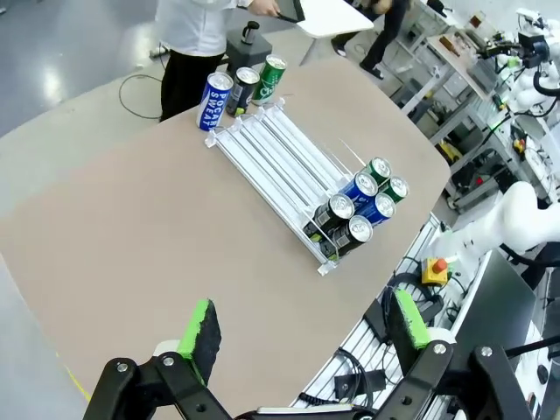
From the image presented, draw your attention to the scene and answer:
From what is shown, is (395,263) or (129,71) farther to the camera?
(129,71)

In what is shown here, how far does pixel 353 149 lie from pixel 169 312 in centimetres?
63.0

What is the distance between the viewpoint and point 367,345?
2.571ft

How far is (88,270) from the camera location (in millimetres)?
468

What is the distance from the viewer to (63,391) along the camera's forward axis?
94.2cm

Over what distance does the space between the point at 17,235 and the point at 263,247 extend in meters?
0.486

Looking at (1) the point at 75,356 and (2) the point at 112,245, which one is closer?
(1) the point at 75,356

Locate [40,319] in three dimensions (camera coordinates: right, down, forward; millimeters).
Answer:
(-409, 159, 397)

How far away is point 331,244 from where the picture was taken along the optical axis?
0.614 m

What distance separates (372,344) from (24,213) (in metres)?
0.869

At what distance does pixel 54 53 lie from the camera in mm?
1566

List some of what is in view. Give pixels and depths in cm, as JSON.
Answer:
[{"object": "red button box", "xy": [437, 265], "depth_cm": 87.5}, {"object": "rack", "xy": [280, 161], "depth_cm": 71.5}]

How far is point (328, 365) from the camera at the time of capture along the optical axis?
72.6 cm

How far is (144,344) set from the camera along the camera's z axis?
1.514 feet

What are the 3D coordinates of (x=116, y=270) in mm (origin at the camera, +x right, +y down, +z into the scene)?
(-292, 80, 489)

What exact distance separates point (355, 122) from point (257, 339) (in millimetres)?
677

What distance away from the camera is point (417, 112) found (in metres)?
2.153

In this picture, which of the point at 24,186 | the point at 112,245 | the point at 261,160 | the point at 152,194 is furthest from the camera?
the point at 24,186
